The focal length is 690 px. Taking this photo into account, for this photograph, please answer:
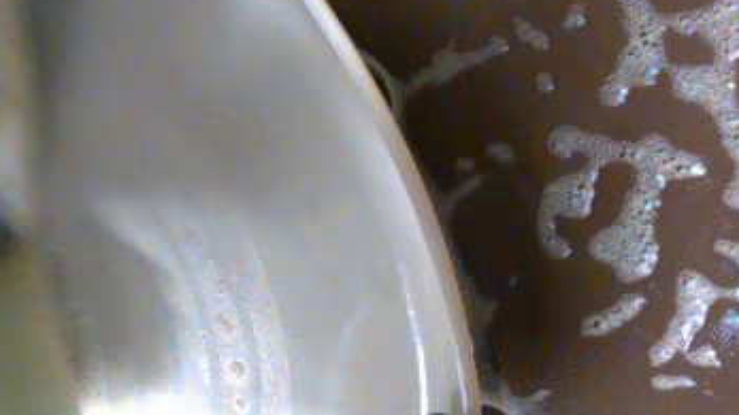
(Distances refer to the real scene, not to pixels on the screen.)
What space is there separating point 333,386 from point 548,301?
0.033 meters

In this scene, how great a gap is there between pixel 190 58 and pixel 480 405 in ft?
0.200

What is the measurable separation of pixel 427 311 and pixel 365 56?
0.035 m

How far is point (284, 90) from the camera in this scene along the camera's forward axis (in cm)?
9.1

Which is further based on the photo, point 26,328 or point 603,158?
point 26,328

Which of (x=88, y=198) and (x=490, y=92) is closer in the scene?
(x=490, y=92)

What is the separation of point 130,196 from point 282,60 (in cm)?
3.2

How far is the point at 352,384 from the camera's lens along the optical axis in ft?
0.328

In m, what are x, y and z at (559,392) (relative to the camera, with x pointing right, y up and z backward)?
(0.026, -0.026, -0.093)

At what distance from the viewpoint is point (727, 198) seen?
78 mm

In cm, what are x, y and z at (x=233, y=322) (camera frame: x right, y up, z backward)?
(-1.9, -1.7, -10.5)

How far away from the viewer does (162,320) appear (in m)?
0.110

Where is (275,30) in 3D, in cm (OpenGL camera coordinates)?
(-1.1, 2.2, -8.9)

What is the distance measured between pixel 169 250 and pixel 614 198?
0.064 m

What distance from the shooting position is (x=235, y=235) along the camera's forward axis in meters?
0.100

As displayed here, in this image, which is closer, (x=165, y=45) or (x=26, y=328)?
(x=165, y=45)

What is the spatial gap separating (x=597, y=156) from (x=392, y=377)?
0.136 feet

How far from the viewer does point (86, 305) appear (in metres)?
0.115

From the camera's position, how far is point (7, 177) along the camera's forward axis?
0.355 feet

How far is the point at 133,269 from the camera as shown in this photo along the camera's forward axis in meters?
0.109

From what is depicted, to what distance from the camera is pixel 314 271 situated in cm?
9.7
